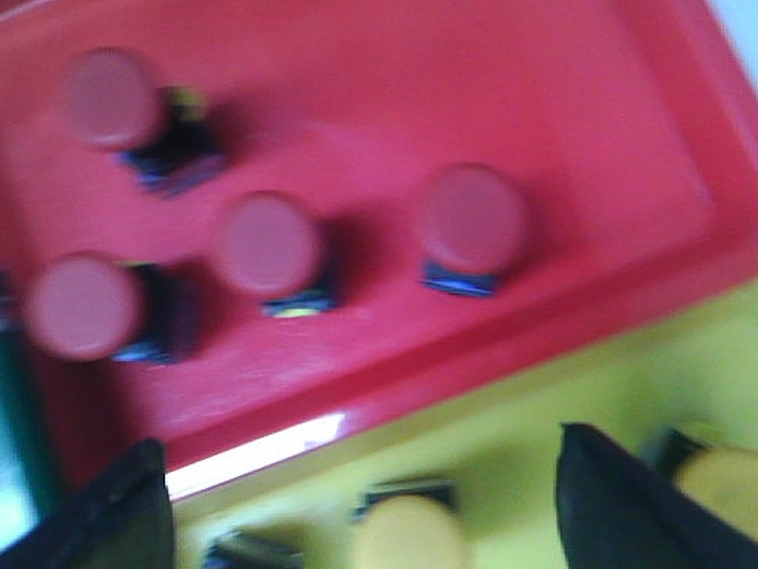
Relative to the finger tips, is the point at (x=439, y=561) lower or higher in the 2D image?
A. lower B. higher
A
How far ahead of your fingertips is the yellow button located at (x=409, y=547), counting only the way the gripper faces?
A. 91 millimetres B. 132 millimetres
A
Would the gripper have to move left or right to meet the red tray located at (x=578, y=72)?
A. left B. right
B
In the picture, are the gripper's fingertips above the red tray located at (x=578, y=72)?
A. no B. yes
A
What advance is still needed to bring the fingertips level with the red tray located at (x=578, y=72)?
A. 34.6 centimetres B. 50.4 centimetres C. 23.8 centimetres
C
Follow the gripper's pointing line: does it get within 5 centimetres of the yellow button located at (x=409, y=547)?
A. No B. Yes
A
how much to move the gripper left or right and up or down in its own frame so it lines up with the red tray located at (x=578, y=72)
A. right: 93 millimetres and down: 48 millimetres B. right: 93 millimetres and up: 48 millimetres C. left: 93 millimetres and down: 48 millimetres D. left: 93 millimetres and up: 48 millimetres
B
